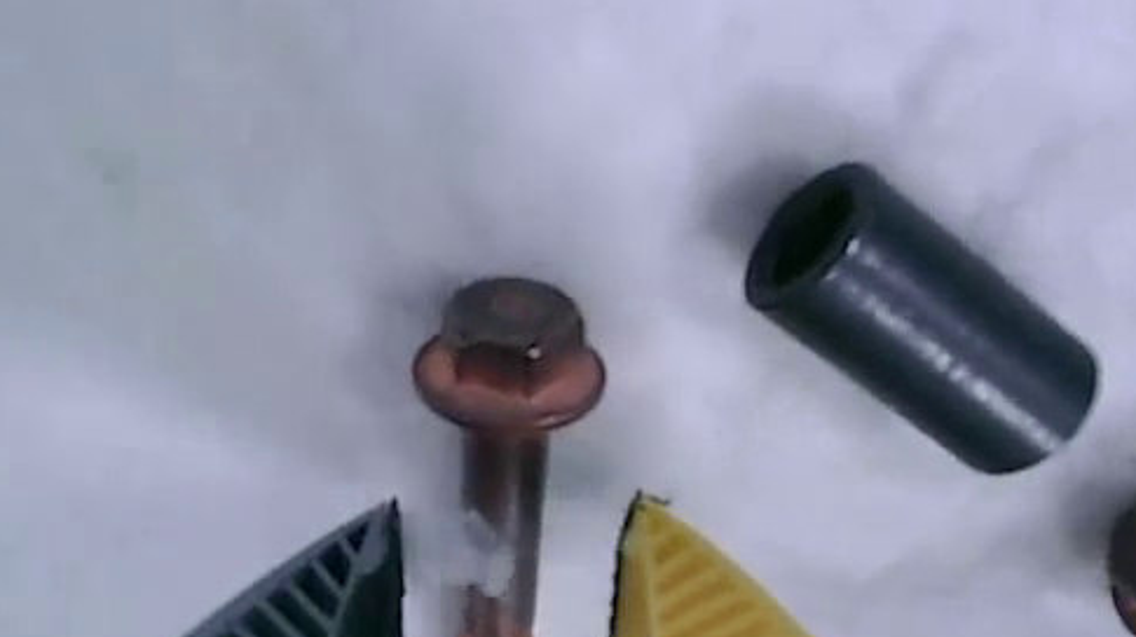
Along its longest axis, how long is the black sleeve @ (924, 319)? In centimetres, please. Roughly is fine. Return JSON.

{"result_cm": 4}

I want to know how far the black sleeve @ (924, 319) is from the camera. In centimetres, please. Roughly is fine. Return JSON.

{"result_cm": 10}

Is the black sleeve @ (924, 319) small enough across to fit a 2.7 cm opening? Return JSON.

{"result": true}

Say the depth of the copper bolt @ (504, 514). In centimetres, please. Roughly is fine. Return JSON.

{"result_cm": 12}

